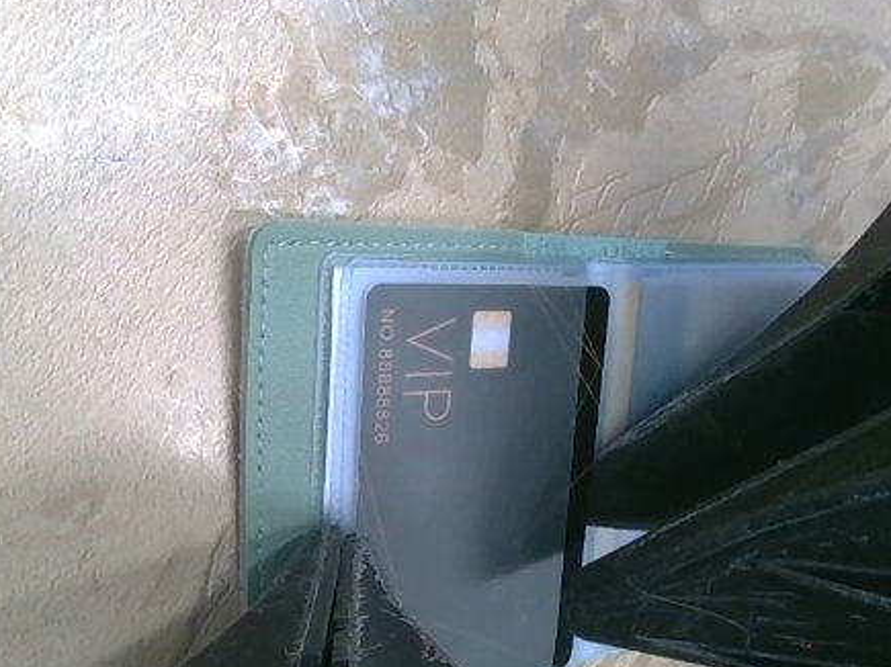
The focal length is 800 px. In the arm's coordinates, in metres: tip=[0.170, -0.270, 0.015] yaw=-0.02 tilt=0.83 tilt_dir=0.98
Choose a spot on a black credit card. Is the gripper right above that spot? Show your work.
Black credit card: pixel (478, 371)
Spot straight below the gripper: (325, 542)
Offset right in the picture ≈ 0.028 m
Offset up in the picture ≈ 0.033 m
Picture right, in the arm's axes = (cos(yaw), sin(yaw)) = (cos(-0.02), sin(-0.02)) = (1.000, -0.020)
Picture up, in the arm's axes = (-sin(yaw), cos(yaw)) = (0.020, 1.000)
Move = offset right * picture right + offset up * picture up = 0.028 * (1.000, -0.020) + 0.033 * (0.020, 1.000) = (0.029, 0.032) m
Goal = tip + move = (0.170, -0.270) + (0.029, 0.032) = (0.199, -0.238) m
Length of the move = sqrt(0.029^2 + 0.032^2) = 0.043 m
Lined up (within 0.02 m)? 0.043 >= 0.02, so no
